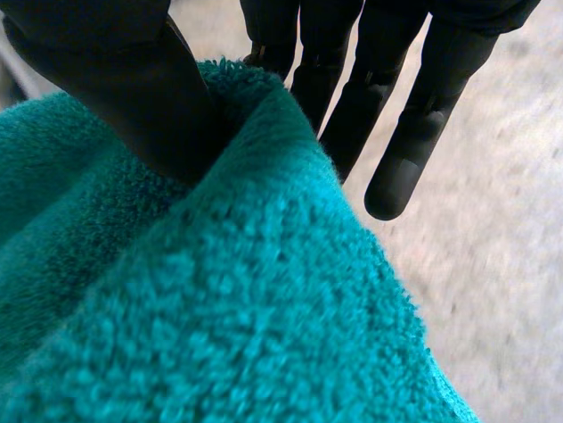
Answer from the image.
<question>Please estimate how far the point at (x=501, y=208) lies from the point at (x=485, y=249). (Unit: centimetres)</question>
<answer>9.4</answer>
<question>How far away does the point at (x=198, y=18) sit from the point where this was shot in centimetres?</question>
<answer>86.3</answer>
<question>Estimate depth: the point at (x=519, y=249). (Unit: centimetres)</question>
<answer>68.6</answer>
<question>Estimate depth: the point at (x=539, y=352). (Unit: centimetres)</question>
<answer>64.0</answer>
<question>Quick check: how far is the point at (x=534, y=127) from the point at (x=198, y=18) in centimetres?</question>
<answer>81.4</answer>
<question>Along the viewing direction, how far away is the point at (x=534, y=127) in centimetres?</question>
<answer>74.4</answer>
